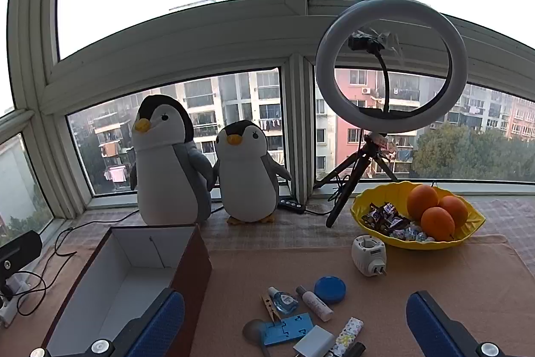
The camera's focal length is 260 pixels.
If the image were mistakenly rotated a full 360 degrees, which side of centre would the white plug adapter seen at x=370, y=256 land on, left or right?
Answer:
right
Which side of the small blue bottle seen at x=284, y=300, left or right from the camera's view, can a gripper come in from sideways with no risk of bumping the white plug adapter seen at x=370, y=256?
Answer:
left
